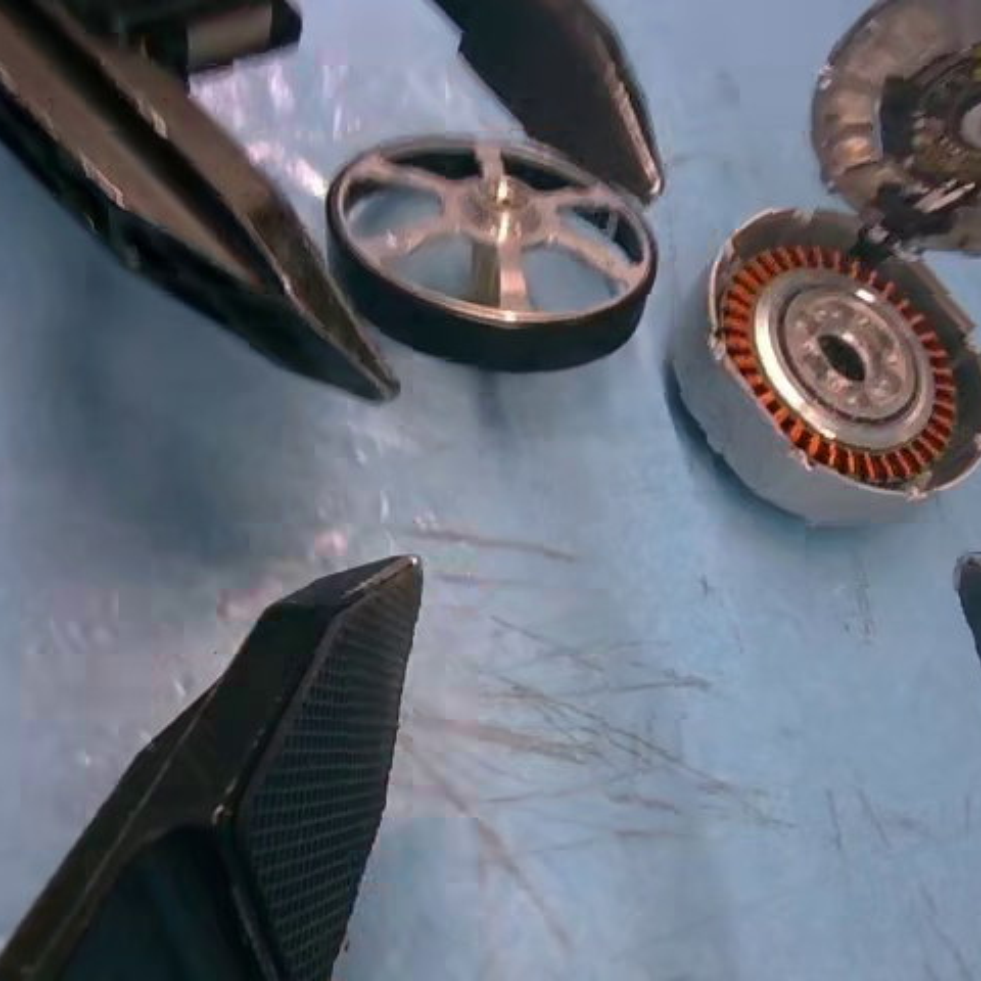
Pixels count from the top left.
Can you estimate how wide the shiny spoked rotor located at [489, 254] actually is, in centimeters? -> 7.9 cm
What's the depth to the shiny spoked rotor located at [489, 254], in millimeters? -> 200 mm
